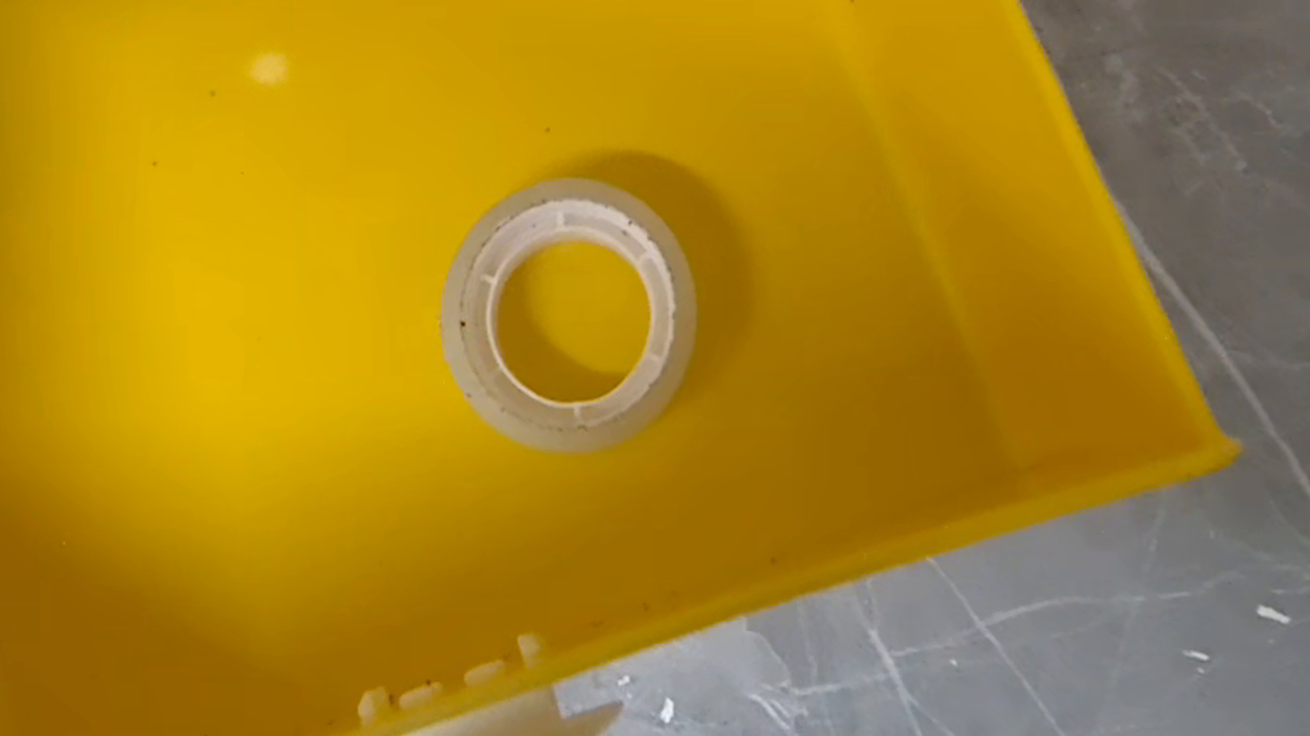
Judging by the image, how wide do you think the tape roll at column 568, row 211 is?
About 0.041 m.
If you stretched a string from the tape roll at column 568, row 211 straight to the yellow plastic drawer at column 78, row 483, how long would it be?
About 0.098 m.
